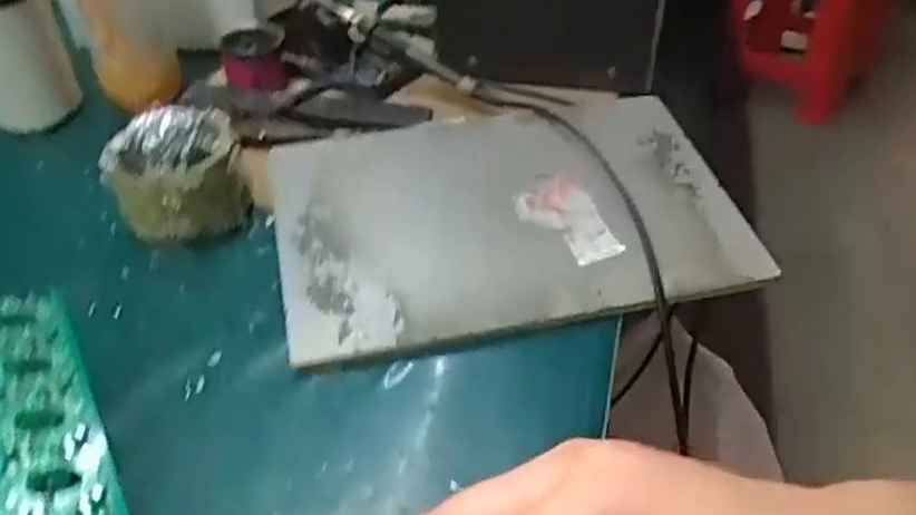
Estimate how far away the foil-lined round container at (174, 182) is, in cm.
53.9
